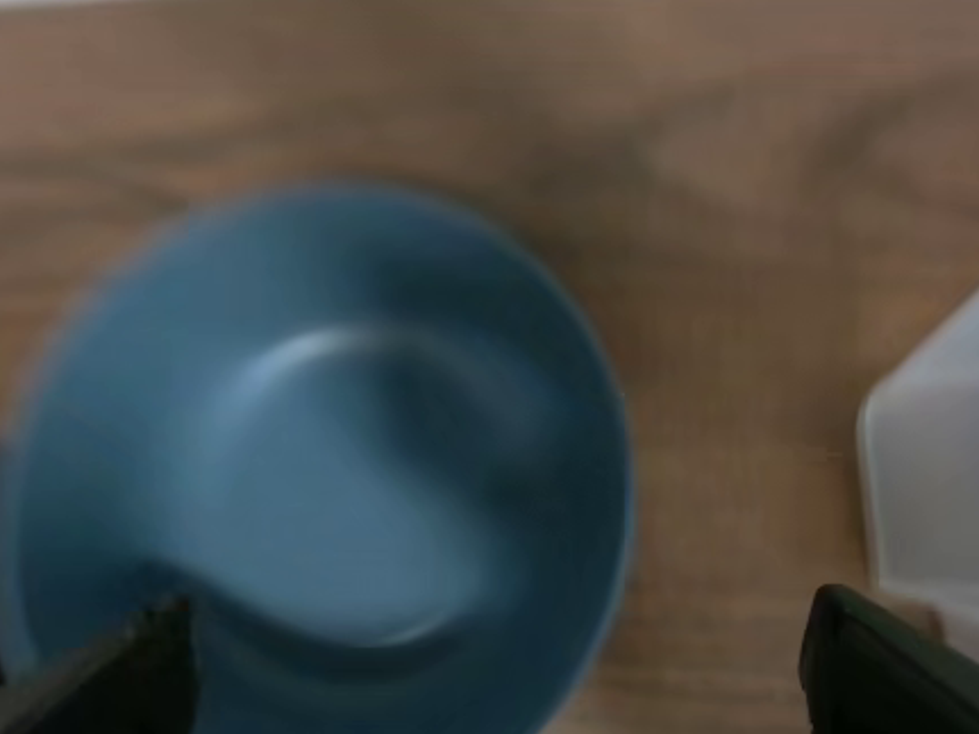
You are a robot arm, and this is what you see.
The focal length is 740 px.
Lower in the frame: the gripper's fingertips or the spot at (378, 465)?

the gripper's fingertips

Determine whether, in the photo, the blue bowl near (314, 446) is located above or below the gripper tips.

above

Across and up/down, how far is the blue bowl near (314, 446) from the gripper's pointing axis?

5.8 cm left / 6.7 cm down

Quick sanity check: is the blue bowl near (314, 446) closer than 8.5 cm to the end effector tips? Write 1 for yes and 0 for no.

0

